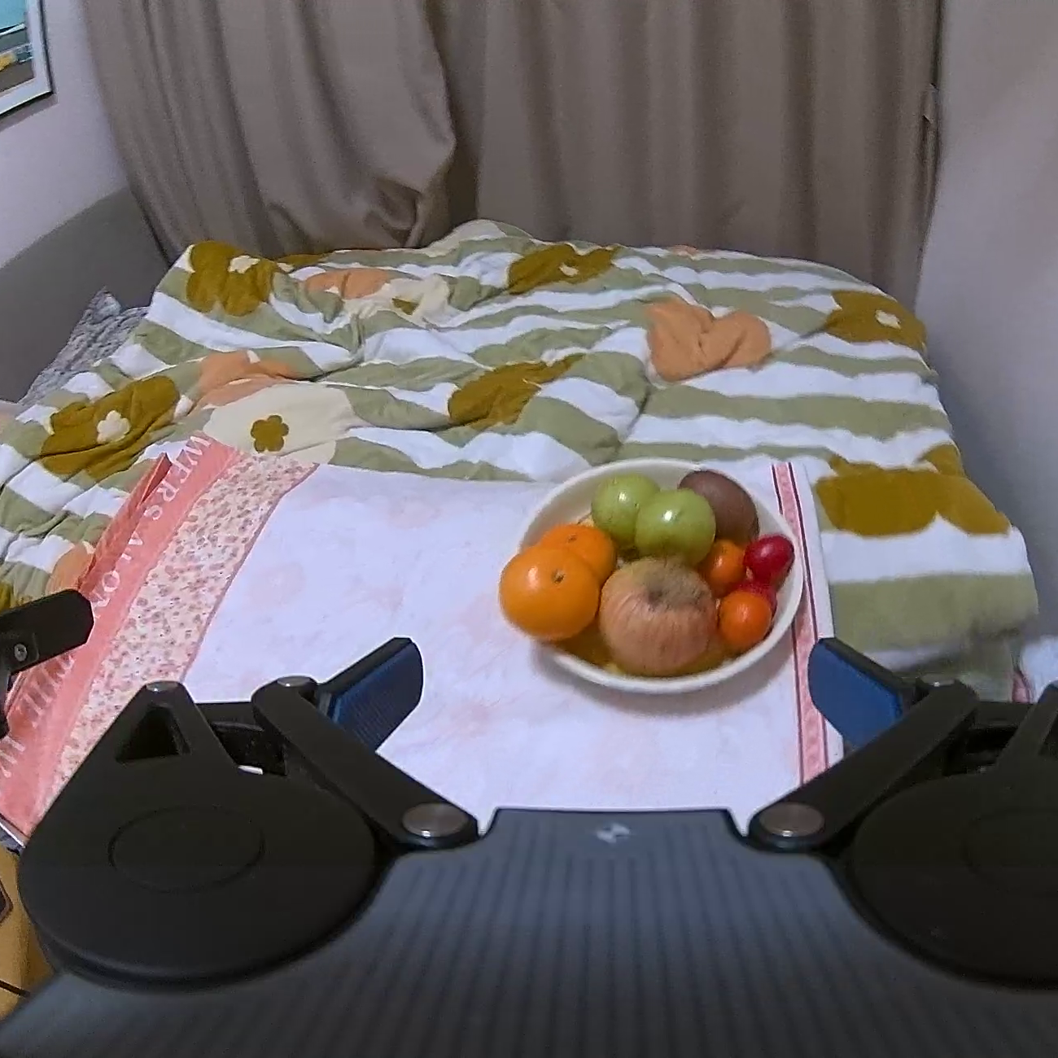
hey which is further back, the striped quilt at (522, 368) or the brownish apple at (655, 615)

striped quilt

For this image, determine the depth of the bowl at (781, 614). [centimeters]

37.8

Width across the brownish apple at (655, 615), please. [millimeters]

72

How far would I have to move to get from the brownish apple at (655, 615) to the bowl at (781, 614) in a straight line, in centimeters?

9.4

